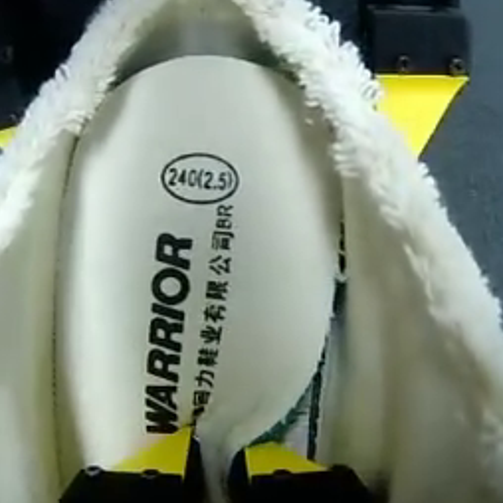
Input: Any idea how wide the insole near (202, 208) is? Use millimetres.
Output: Looks like 66 millimetres.
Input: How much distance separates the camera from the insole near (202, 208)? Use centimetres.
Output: I'd estimate 9.6 centimetres.
